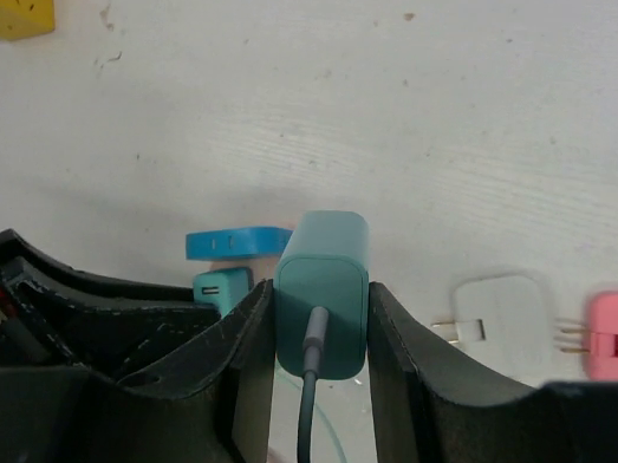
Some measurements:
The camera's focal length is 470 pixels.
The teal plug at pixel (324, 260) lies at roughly 130 mm from the camera.
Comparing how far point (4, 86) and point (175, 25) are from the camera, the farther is point (4, 86).
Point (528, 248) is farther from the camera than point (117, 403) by 263 mm.
